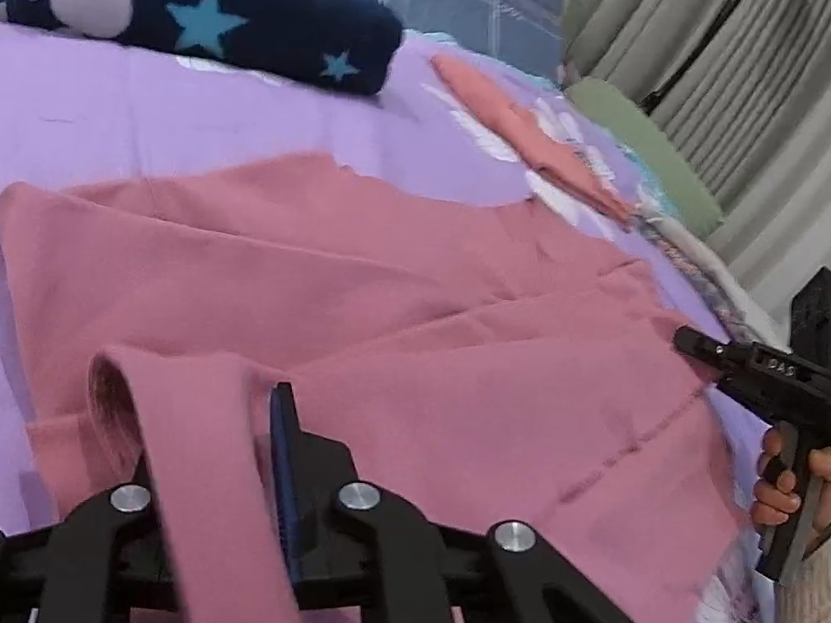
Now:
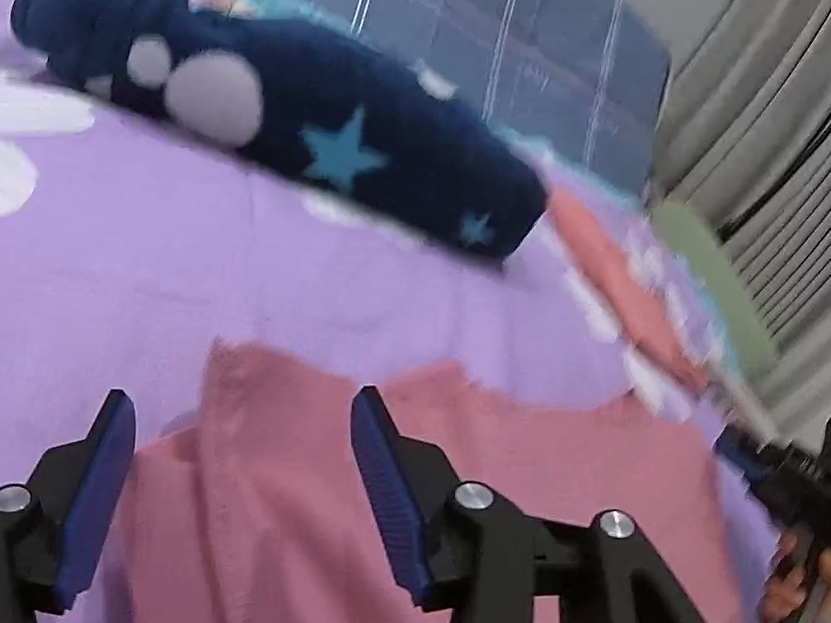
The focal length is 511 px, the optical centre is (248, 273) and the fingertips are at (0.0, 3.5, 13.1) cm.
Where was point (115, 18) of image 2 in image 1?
out of view
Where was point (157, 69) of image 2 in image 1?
out of view
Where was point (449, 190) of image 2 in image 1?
[307, 34]
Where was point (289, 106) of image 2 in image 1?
out of view
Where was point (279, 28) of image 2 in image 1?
out of view
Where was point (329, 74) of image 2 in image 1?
out of view
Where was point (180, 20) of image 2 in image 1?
out of view
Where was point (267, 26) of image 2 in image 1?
out of view
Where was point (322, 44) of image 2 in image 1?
out of view
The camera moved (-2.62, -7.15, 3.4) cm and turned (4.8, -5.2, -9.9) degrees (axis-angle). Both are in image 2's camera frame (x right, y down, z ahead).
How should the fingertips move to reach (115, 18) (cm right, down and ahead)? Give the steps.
Same point in image 1: out of view, so can't triangulate
Depth by eye: about 26.3 cm
Right of the camera: about -7.8 cm
Down from the camera: about -14.8 cm
From the fingertips = (right, down, depth) - fingertips = (-7.8, -14.8, 26.3) - (0.0, 3.5, 13.1) = (-7.8, -18.3, 13.2) cm
Between the fingers? no
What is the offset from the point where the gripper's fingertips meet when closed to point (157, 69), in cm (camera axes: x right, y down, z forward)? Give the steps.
Same point in image 1: out of view, so can't triangulate
Depth by eye: about 27.2 cm
Right of the camera: about -5.2 cm
Down from the camera: about -11.7 cm
From the fingertips = (right, down, depth) - fingertips = (-5.2, -11.7, 27.2) - (0.0, 3.5, 13.1) = (-5.2, -15.2, 14.1) cm
Between the fingers? no
